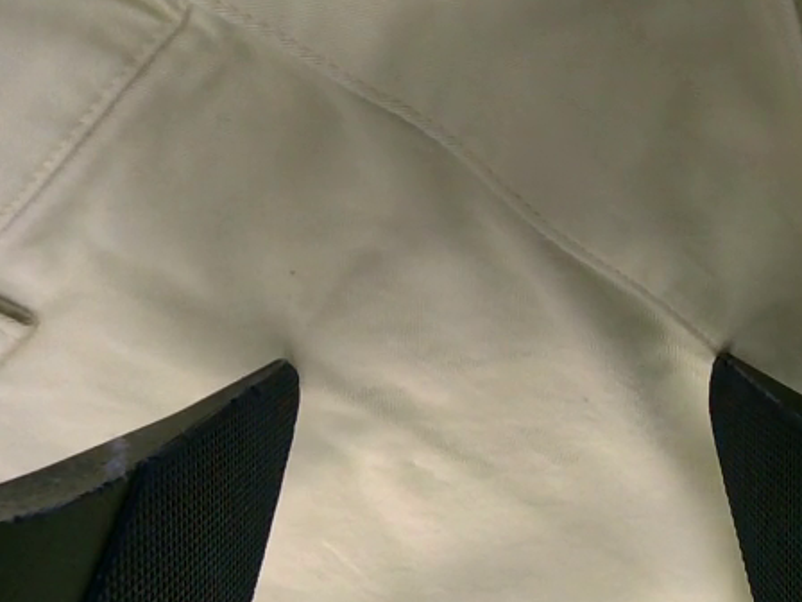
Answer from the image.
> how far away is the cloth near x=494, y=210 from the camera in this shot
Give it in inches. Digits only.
5.2
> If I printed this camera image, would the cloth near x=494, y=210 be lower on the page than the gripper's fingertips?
no
